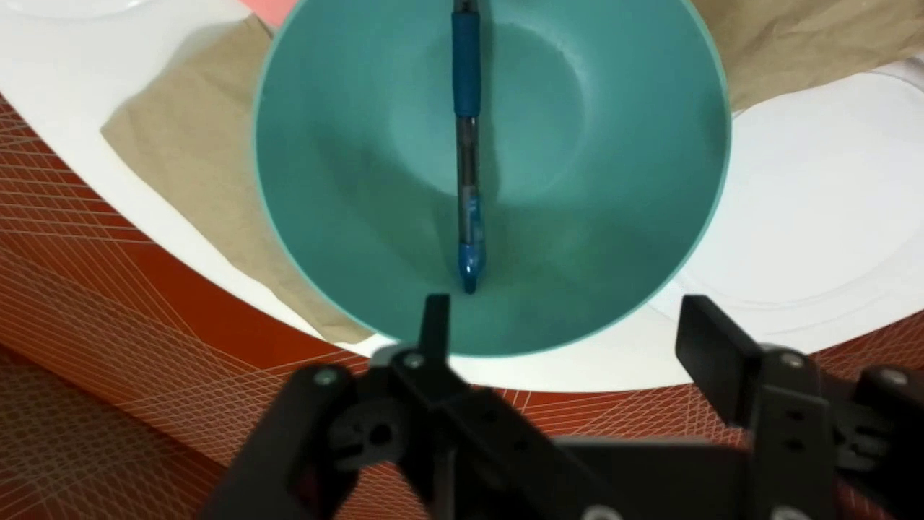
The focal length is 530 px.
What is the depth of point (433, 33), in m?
0.222
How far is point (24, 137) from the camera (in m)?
0.516
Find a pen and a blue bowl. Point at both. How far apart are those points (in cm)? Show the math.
Pen: at (466, 73), depth ~ 21.5 cm
Blue bowl: at (324, 180), depth ~ 22.3 cm
Offset in the image plane ~ 7.3 cm
Depth offset = 22.3 - 21.5 = 0.8 cm
Distance = sqrt(offset in the image plane**2 + depth offset**2) = sqrt(7.3**2 + 0.8**2) = 7.3 cm
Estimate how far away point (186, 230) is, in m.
0.284
